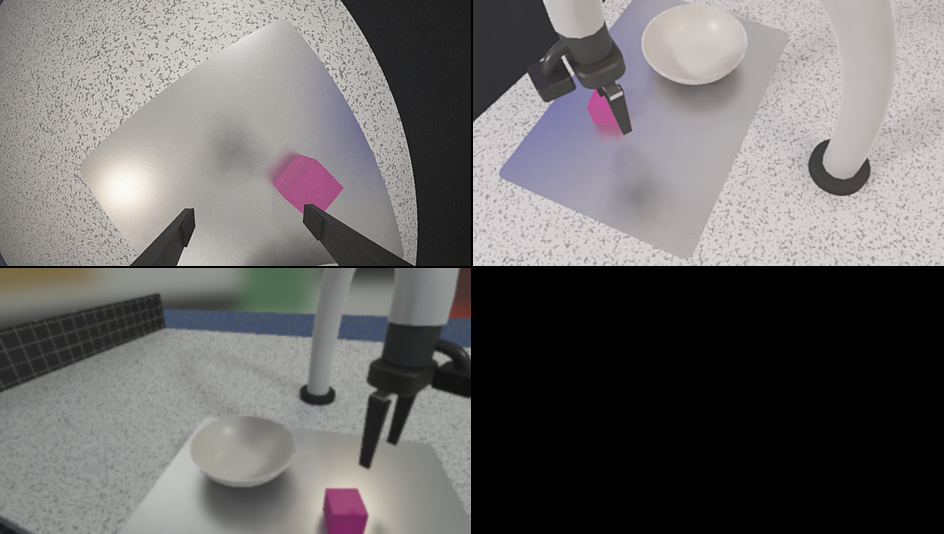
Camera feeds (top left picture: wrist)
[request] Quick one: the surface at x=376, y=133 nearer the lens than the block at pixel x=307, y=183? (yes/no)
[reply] No
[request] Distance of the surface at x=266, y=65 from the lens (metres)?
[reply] 0.20 m
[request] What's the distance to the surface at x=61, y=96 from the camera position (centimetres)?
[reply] 19 cm
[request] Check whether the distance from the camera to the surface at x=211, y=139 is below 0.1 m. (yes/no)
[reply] No
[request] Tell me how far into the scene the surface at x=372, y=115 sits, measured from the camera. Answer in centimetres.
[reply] 21 cm
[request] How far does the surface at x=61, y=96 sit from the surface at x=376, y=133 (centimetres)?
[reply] 44 cm
